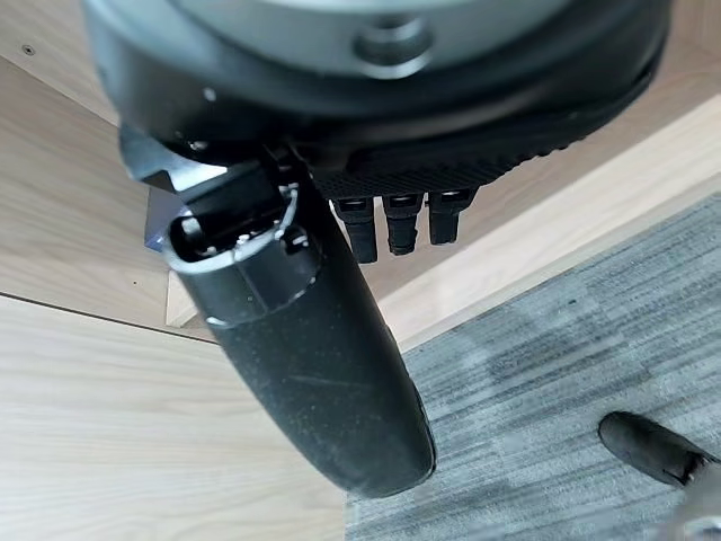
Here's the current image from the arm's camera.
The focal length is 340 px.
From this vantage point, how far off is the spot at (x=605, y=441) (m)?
0.516 metres.
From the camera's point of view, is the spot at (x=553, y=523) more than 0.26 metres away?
Yes
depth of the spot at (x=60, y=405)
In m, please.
About 0.345 metres from the camera.
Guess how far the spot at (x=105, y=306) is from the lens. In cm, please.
It's about 40.7 centimetres away.
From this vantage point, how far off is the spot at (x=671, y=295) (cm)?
It's about 52.7 centimetres away.
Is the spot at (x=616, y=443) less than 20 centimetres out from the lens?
No
